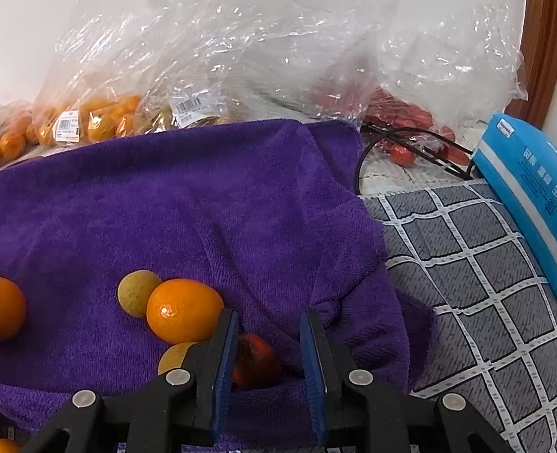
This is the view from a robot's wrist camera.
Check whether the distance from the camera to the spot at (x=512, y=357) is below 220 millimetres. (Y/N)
Y
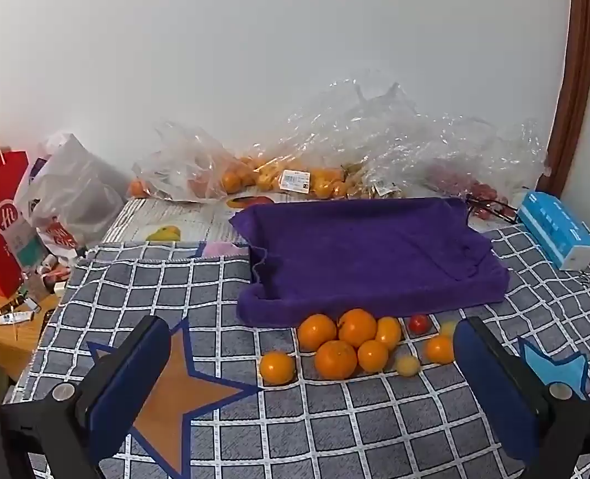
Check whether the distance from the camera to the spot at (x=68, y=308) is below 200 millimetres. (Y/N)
N
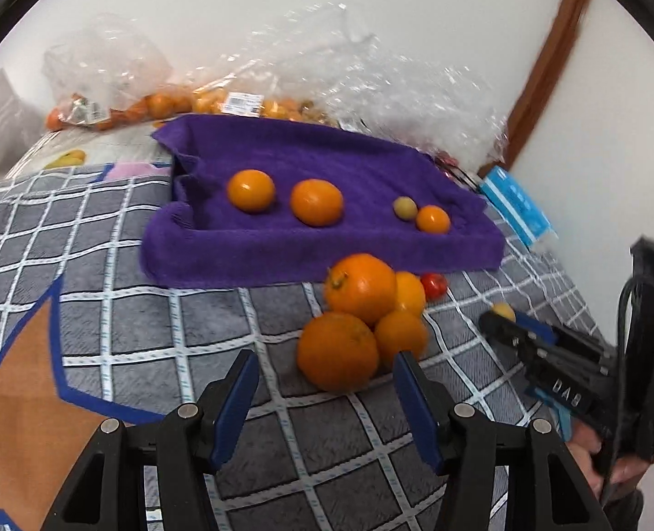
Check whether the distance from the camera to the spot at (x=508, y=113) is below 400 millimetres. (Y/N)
N
